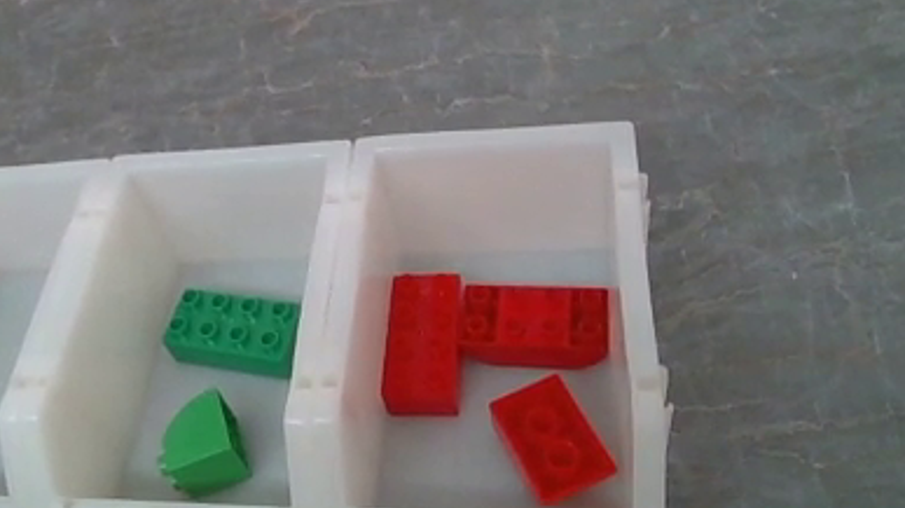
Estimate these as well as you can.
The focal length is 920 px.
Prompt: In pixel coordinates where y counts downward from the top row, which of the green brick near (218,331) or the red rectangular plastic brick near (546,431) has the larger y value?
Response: the red rectangular plastic brick

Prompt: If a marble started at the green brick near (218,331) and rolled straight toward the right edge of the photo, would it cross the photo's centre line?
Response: yes

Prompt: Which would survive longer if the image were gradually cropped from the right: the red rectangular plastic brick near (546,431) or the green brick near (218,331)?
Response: the green brick

